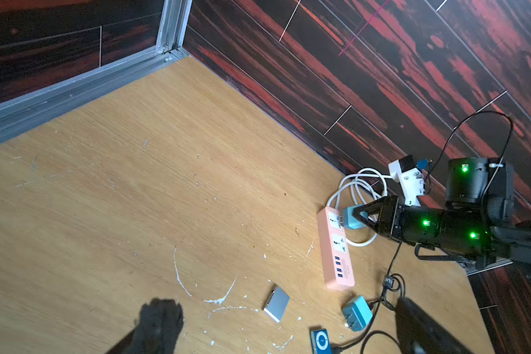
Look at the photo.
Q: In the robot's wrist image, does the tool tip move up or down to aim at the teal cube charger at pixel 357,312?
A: down
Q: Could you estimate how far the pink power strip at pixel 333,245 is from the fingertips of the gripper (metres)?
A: approximately 0.360 meters
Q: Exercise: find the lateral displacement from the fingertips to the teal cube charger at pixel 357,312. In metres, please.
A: 0.131 meters right
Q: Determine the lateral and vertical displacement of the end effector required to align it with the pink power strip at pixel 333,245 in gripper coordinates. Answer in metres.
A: 0.099 meters right, 0.209 meters down
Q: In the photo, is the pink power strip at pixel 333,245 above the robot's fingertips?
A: yes
